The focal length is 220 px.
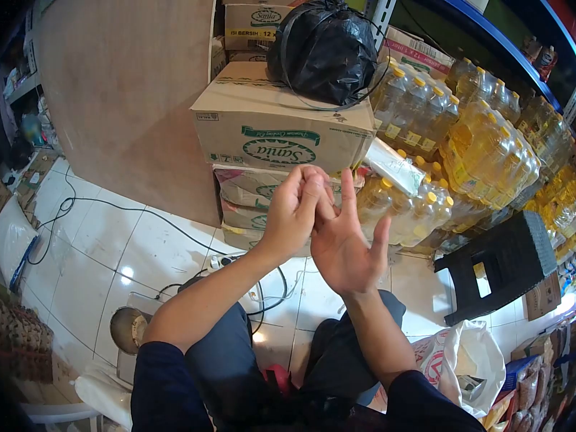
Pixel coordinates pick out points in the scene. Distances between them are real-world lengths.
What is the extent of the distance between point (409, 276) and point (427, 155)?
0.585 metres

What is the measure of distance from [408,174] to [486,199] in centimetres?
33.4

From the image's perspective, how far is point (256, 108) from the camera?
0.376 meters

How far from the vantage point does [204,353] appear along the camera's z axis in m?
0.307

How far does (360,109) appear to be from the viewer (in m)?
0.402

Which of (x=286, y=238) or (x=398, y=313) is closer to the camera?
(x=286, y=238)

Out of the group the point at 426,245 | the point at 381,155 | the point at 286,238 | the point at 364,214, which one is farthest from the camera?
the point at 426,245

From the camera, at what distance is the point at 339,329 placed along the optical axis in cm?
42.1

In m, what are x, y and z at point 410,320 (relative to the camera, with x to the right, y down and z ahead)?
(0.530, 0.461, 0.782)

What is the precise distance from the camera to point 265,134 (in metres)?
0.416

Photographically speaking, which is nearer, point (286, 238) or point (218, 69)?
point (286, 238)

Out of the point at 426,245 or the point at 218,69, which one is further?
the point at 426,245

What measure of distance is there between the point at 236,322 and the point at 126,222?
2.715ft

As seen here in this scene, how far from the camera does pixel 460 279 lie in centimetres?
71.7

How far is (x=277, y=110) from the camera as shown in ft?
1.235

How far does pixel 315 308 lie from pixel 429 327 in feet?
1.827

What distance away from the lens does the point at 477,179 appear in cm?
44.6

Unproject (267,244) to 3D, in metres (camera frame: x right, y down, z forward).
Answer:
(-0.024, 0.033, 0.257)

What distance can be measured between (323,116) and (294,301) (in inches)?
25.55

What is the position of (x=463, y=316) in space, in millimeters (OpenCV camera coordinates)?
(757, 445, 658)

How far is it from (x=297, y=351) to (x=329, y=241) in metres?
0.615

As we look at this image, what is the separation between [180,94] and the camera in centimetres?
45.9

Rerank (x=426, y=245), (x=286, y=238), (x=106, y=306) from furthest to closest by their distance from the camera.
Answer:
(x=426, y=245) → (x=106, y=306) → (x=286, y=238)
